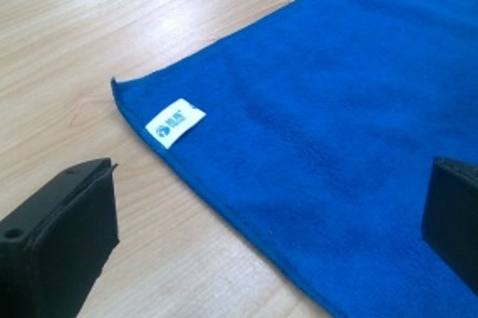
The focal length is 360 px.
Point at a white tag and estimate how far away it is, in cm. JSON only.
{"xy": [181, 116], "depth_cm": 22.2}
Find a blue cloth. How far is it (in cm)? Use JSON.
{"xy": [393, 74], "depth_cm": 25.2}
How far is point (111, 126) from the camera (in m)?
0.222
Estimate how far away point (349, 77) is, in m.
0.249
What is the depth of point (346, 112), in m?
0.229
